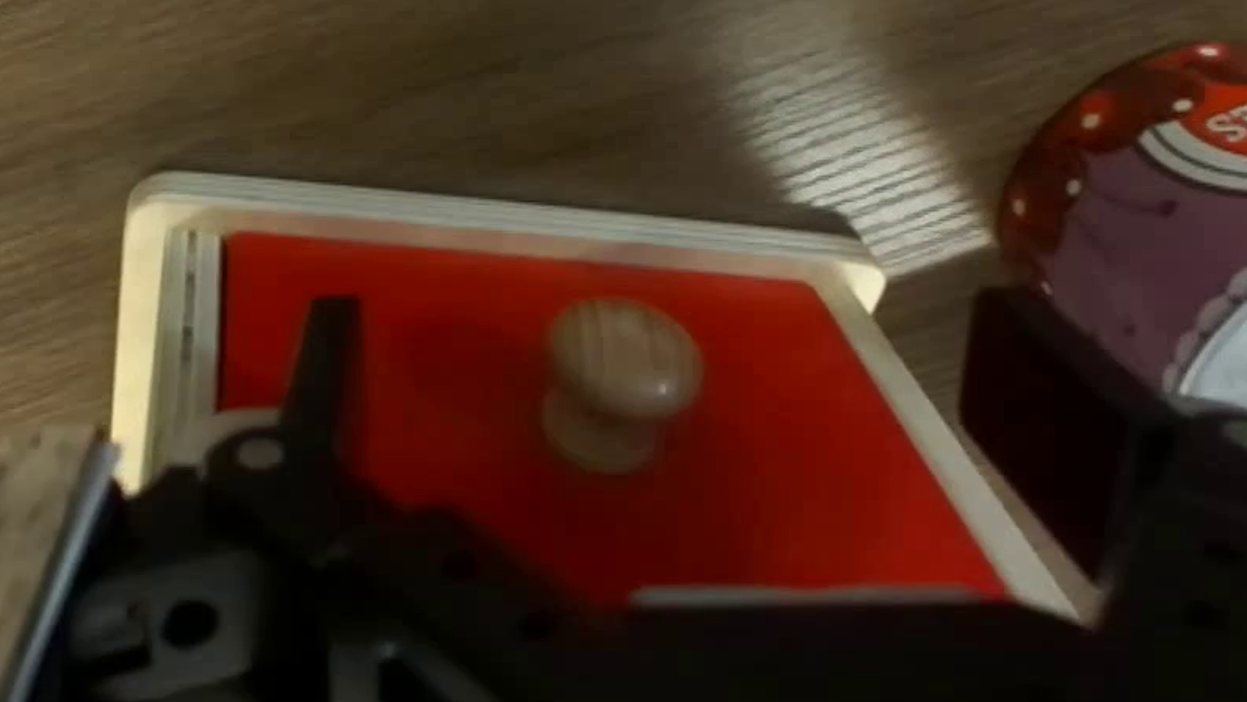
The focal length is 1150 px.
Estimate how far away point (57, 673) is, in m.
0.09
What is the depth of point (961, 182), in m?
0.23
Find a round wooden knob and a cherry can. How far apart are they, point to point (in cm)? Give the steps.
Round wooden knob: at (622, 370), depth ≈ 16.5 cm
Cherry can: at (1232, 195), depth ≈ 17.7 cm
Difference in the image plane ≈ 9.9 cm
Depth difference = 17.7 - 16.5 = 1.2 cm
Distance = √(difference in the image plane² + depth difference²) = √(9.9² + 1.2²) = 10.0 cm
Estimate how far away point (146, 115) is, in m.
0.20
